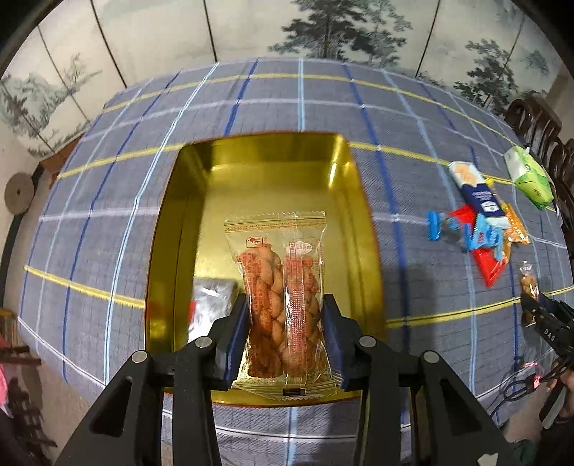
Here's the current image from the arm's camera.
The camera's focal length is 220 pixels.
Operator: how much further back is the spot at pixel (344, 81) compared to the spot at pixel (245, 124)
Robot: 6.0 centimetres
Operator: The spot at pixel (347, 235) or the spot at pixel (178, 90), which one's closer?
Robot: The spot at pixel (347, 235)
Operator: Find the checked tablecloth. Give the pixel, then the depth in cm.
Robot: (413, 118), 30.0 centimetres
